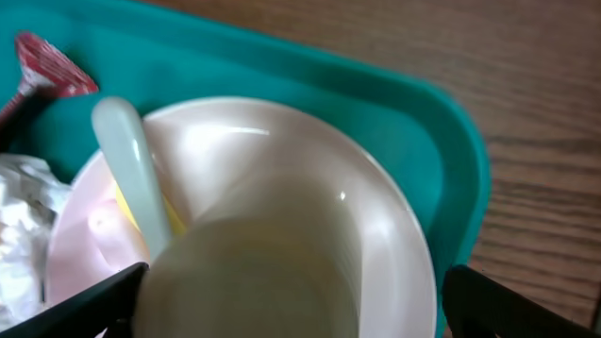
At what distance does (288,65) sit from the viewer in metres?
0.15

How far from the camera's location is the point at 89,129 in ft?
0.55

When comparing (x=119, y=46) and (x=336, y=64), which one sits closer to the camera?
(x=336, y=64)

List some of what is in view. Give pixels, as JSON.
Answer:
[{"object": "small white cup", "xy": [274, 274]}]

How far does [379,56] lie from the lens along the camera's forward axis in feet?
0.51

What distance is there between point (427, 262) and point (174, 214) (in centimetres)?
12.1

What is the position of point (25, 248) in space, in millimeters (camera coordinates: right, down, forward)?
(-125, 36, 137)

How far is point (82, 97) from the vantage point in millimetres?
167

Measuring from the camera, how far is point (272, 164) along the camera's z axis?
149 millimetres

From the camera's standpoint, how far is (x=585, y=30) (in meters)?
0.15

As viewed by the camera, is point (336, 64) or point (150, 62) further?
point (150, 62)

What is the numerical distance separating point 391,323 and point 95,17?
0.22 m

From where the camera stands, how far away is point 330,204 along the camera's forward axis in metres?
0.14

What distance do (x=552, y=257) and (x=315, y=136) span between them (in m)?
0.13

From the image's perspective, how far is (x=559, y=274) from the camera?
0.15m

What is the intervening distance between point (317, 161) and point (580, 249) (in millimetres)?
136

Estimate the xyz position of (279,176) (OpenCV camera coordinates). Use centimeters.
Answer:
(-1.0, 0.3, 14.8)
